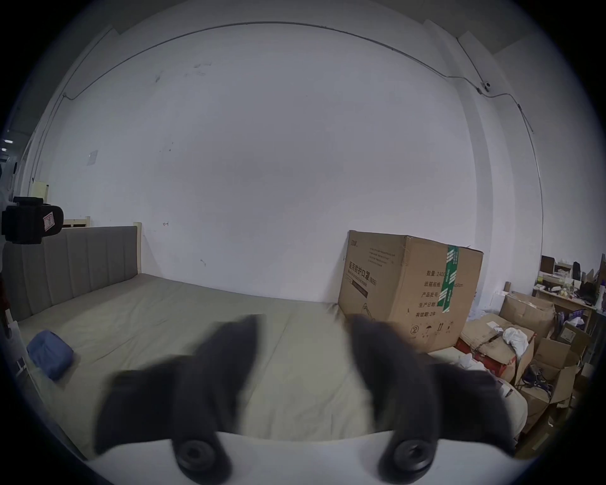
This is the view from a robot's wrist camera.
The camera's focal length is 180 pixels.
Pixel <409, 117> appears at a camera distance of 42.4 in.
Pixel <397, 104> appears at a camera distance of 41.9 in.
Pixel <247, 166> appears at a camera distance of 41.1 in.
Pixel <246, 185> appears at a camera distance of 41.6 in.
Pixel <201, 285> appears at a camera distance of 42.5 in.
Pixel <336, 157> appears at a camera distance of 42.6 in.
